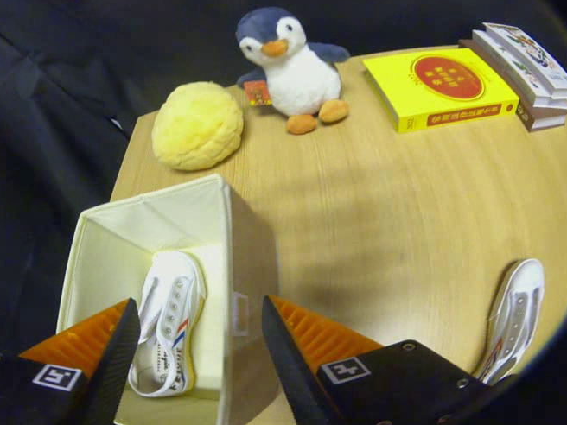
If you measured straight from pixel x=340, y=123 to pixel x=226, y=104 with a ruler, what would you get? Say it as you would aloud.
Answer:
eighteen centimetres
Depth reading at the open storage box at x=251, y=247? Say it as you would aloud.
Answer:
twenty-six centimetres
The open storage box at x=251, y=247 and pixel x=104, y=177: distance? Say it as you would aloud.
Answer:
eighty-five centimetres
How far away from the viewer does pixel x=325, y=223 sit? Say it as you would aloud.
Answer:
thirty-seven centimetres
